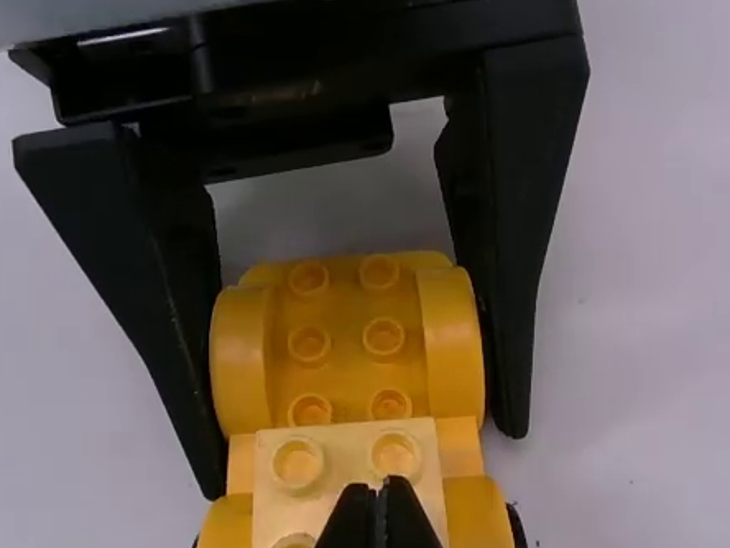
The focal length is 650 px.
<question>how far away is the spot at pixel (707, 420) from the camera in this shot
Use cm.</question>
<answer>14.3</answer>
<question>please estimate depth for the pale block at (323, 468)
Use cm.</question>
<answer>10.5</answer>
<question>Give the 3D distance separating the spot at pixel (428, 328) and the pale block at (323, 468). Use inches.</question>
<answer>1.3</answer>
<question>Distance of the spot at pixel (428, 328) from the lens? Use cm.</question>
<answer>12.2</answer>
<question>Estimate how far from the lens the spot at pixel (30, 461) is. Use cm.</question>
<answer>15.1</answer>
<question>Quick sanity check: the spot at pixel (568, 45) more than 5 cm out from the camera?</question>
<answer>yes</answer>
